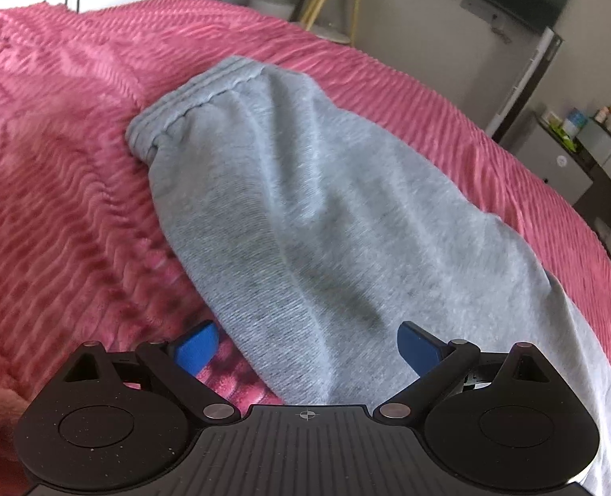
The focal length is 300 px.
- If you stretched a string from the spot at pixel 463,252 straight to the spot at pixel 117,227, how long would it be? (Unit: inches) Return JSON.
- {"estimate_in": 10.1}
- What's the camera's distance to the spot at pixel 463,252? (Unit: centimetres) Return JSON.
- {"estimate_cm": 21.7}
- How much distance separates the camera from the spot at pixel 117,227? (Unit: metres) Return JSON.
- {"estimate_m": 0.176}
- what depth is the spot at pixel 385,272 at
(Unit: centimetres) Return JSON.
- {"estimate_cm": 18.9}
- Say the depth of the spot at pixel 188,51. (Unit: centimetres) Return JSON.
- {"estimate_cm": 36.3}
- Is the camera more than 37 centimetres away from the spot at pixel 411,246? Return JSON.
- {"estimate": false}
